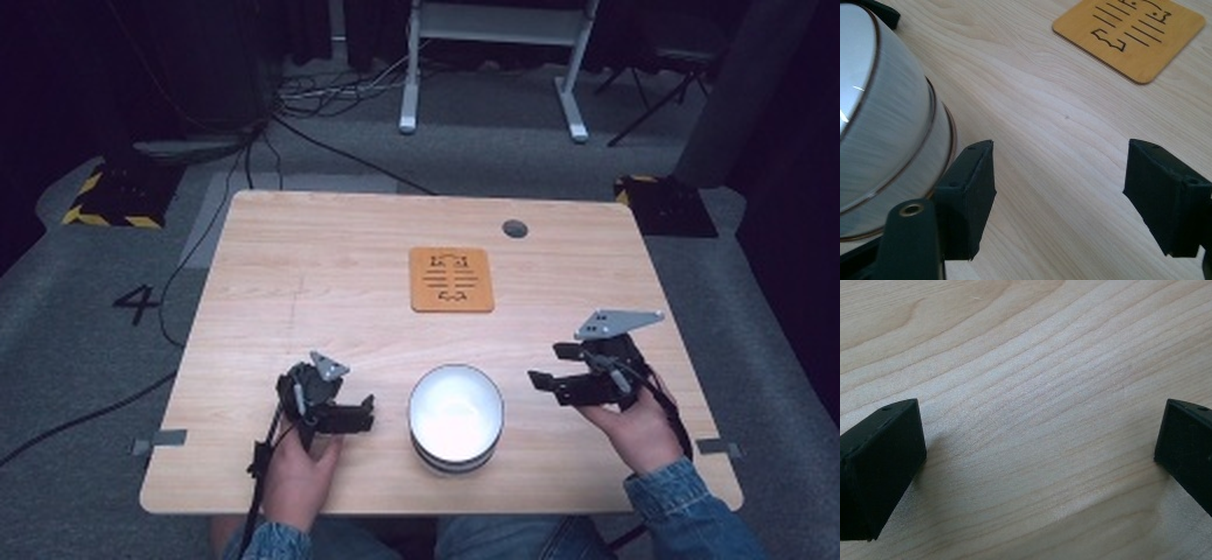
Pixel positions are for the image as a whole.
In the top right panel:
I'd like the distance from the camera to the spot at 992,24. Use cm. Just the number.
32.9

Give me the range from the camera to the spot at 1200,56. Use cm. Just the number.
28.1

Estimate the camera's range to the spot at 999,210. Use cm. Just the number.
21.9

closer to camera: the spot at 1052,116 or the spot at 1126,225?
spot at 1126,225

What's the range from the camera to the spot at 997,132 (cm)? Just the number.
25.5

What is the distance between the camera and the spot at 1073,238 (cm)? Just the number.
20.3

dist the spot at 992,24 to the spot at 1200,56 (cm)? Just the number.
25.6

